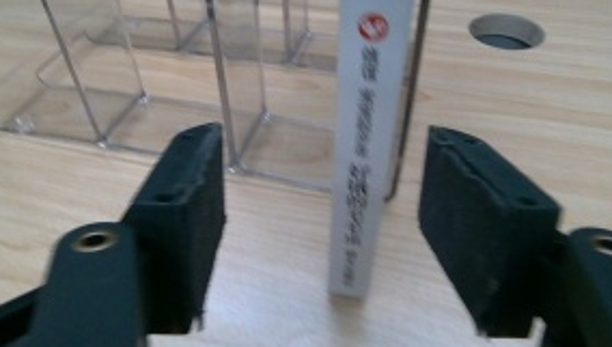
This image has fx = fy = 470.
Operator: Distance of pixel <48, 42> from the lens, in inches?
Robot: Somewhere near 12 inches.
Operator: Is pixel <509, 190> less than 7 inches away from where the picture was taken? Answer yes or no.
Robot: Yes.
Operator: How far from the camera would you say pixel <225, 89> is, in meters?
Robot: The camera is 0.20 meters from pixel <225, 89>.
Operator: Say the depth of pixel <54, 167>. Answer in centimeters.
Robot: Roughly 25 centimeters.
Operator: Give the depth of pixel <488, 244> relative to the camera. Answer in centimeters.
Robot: It's 8 centimeters away.
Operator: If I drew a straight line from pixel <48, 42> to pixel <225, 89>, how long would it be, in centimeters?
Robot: The distance is about 18 centimeters.
